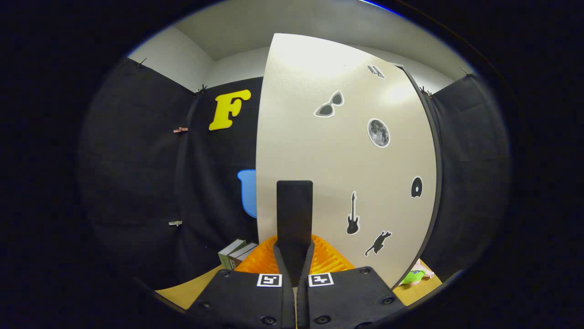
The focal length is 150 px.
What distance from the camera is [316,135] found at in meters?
0.15

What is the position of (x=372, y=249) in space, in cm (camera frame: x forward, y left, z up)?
(15.7, -11.4, -13.2)

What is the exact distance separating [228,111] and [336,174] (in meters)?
0.82

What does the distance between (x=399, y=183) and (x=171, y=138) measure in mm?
1042

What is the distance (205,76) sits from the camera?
0.88 m

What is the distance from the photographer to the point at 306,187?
11.7 cm

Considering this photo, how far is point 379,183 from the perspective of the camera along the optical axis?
157 millimetres

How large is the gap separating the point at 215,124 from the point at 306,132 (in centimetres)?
80.4

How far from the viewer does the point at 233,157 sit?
73.8cm

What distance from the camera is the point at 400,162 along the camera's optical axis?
0.16 meters

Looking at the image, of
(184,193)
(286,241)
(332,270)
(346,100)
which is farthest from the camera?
(184,193)

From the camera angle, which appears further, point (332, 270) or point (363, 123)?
point (363, 123)

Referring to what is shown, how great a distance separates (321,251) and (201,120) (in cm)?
98.7

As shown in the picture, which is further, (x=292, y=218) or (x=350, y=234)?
(x=350, y=234)

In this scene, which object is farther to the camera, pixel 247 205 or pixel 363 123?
pixel 247 205

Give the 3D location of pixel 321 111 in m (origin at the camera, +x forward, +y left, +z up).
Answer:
(0.154, -0.033, 0.073)

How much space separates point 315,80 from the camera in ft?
0.50

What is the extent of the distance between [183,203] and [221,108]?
69.4 cm

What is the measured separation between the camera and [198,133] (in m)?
0.75

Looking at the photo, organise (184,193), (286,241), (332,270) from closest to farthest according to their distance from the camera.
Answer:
(332,270), (286,241), (184,193)

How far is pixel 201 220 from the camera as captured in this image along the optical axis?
0.69 m

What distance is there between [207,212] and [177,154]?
44.7 cm

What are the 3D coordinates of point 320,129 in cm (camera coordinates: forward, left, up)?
(15.4, -3.1, 4.9)
